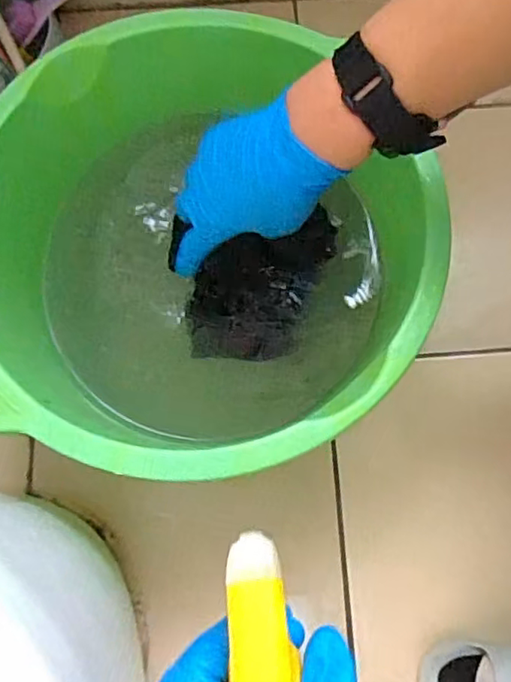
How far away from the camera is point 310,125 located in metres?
0.33

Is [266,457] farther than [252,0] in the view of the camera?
No

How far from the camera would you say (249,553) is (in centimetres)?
21.4

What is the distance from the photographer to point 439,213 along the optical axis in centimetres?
42.8

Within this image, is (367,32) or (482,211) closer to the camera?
(367,32)

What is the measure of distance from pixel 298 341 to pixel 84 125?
0.877ft

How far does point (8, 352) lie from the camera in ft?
1.65

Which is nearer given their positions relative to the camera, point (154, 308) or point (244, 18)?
point (244, 18)

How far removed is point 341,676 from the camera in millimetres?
213

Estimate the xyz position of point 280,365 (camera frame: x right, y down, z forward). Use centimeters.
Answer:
(2.4, 2.1, 54.8)

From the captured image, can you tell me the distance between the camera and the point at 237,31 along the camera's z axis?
477 mm

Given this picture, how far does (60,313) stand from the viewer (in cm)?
53.1

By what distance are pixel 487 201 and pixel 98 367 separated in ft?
1.46

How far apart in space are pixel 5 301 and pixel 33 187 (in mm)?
100

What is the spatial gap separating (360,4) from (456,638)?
28.60 inches

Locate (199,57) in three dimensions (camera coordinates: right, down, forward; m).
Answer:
(-0.048, -0.244, 0.503)

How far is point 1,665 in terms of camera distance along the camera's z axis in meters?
0.48

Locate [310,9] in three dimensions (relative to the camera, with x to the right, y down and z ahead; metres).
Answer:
(0.071, -0.428, 0.740)

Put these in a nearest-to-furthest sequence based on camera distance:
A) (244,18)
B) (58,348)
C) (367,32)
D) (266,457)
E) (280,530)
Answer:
1. (367,32)
2. (266,457)
3. (244,18)
4. (58,348)
5. (280,530)

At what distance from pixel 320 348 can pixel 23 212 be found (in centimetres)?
28.1

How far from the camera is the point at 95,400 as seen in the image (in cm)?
52.9

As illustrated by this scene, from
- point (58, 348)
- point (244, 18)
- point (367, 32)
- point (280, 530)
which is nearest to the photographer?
point (367, 32)

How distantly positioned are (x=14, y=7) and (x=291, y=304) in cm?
46.5
